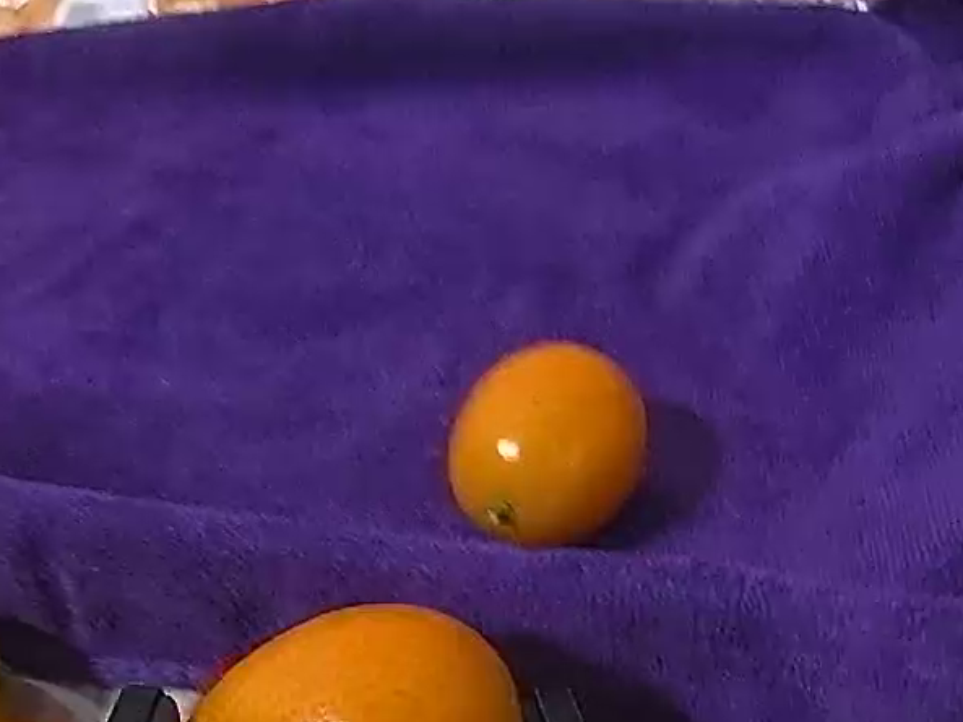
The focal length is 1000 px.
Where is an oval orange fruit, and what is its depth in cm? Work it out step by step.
Position in the image: (548, 450)
Edges: (450, 444), (647, 444)
Size in pixels = 647 − 450 = 197 px
Physical size ≈ 3.3 cm
Depth = focal length × physical size ÷ size in pixels = 1000 × 3.3 ÷ 197 = 16.8 cm
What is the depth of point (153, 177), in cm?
29.7
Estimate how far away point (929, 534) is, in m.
0.13
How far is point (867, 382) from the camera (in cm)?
17.0
